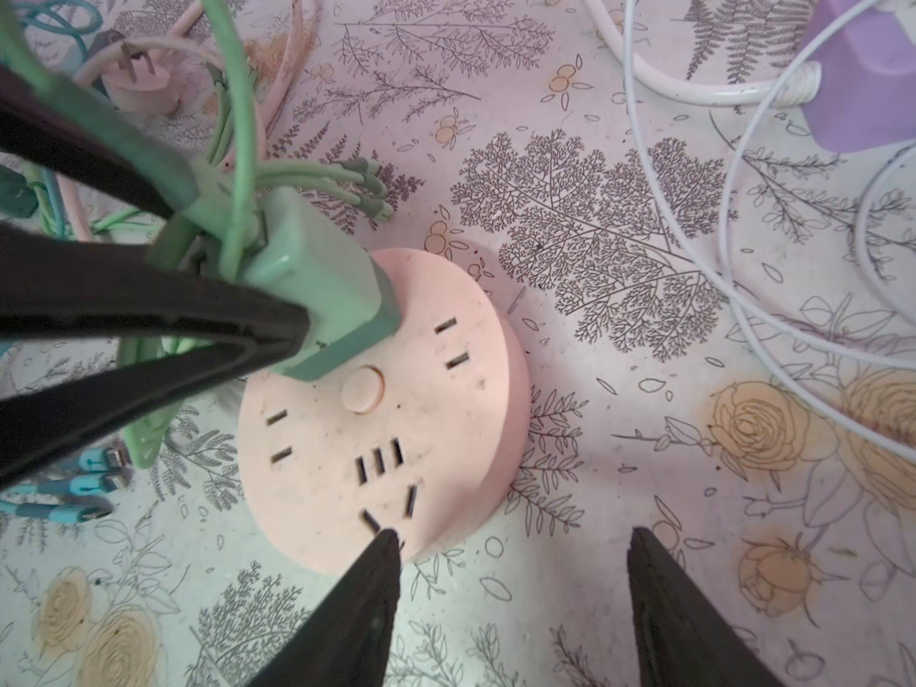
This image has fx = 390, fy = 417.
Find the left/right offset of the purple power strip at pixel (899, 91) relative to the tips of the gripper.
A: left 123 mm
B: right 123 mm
B: right 123 mm
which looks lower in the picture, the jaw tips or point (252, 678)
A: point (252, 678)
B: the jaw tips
A: point (252, 678)
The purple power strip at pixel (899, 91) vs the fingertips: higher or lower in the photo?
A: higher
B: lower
A: higher
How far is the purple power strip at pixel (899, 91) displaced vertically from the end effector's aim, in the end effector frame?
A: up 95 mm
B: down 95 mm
A: up 95 mm
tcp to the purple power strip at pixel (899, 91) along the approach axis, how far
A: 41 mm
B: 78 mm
B: 78 mm
